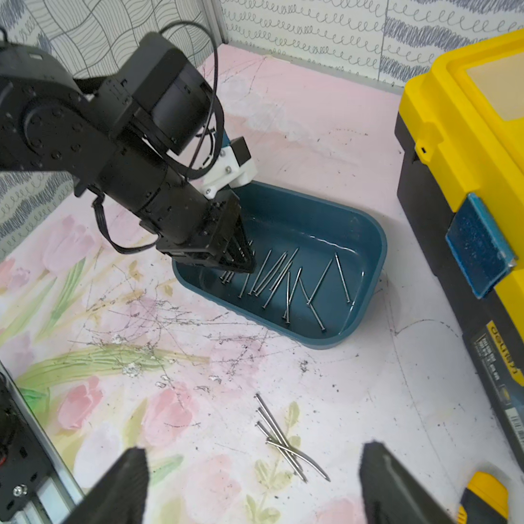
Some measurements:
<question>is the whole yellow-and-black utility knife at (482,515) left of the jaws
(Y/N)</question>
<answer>N</answer>
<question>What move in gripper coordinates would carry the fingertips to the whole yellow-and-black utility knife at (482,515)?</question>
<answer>right by 19.7 cm, then down by 20.4 cm, then forward by 10.0 cm</answer>
